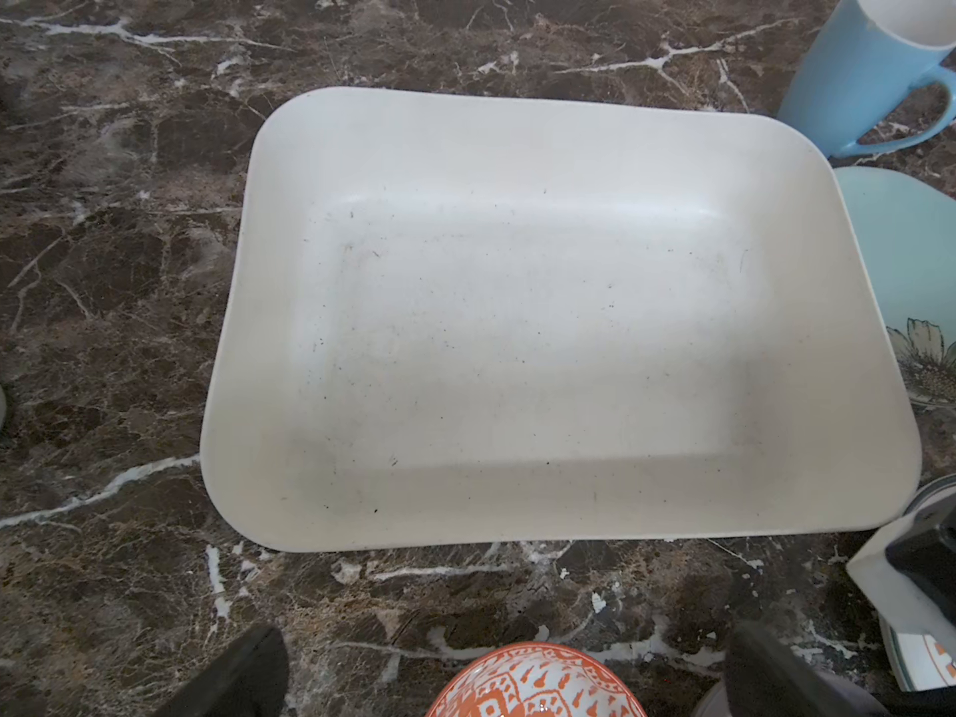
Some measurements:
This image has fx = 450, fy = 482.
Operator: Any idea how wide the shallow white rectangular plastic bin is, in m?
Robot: 0.363
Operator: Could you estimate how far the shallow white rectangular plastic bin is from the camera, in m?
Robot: 0.326
